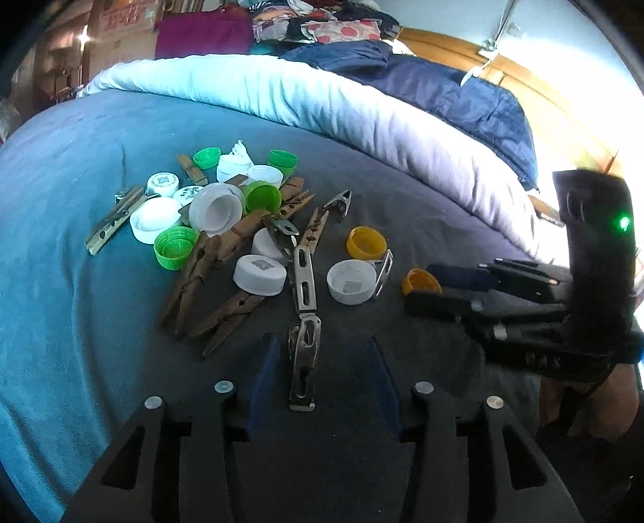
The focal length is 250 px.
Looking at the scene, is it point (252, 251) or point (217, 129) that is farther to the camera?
point (217, 129)

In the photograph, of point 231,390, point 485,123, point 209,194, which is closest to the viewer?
point 231,390

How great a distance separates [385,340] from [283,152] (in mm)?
219

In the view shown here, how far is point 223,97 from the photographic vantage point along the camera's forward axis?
1.168 ft

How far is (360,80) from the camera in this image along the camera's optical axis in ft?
1.371

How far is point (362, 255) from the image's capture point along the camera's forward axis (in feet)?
0.606

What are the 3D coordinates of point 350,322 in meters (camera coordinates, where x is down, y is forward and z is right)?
(0.030, 0.149, 0.018)

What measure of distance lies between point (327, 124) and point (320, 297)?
32.0 centimetres

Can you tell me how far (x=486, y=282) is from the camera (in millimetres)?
159

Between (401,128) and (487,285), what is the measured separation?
0.276m

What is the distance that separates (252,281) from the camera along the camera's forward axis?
0.136 m

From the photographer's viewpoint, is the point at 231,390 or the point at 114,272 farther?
the point at 114,272

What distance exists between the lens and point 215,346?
0.115 metres

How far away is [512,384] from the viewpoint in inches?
5.77

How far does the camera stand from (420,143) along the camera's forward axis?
0.311 meters

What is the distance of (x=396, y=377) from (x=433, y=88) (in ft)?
2.024

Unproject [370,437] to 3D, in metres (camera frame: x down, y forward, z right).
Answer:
(0.085, 0.106, 0.025)
